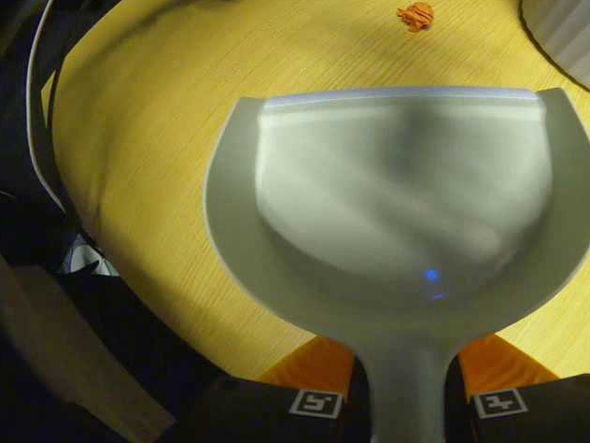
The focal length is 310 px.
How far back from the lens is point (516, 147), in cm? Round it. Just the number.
13
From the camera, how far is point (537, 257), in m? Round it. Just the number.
0.11
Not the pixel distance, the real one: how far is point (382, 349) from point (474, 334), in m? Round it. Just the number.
0.04
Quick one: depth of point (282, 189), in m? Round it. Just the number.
0.18
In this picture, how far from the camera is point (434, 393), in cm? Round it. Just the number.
8
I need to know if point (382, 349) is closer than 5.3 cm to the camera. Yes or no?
No
